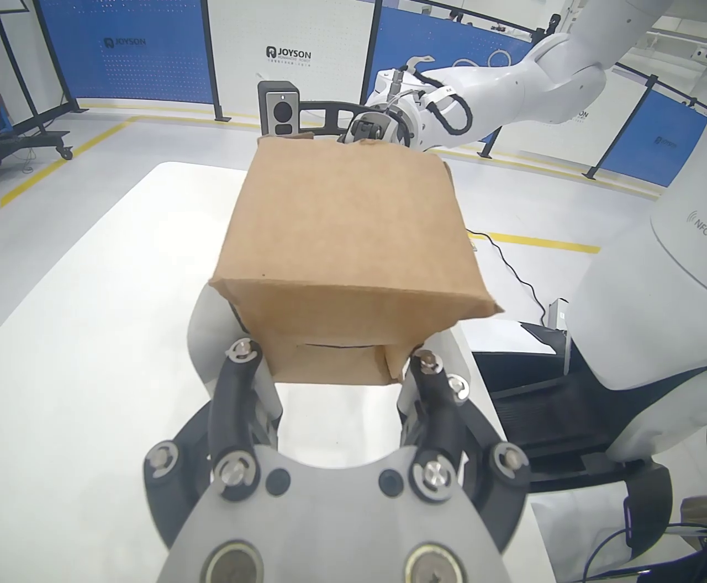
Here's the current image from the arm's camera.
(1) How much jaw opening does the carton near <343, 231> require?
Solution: 74 millimeters.
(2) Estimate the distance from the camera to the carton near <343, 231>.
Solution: 77 millimeters.
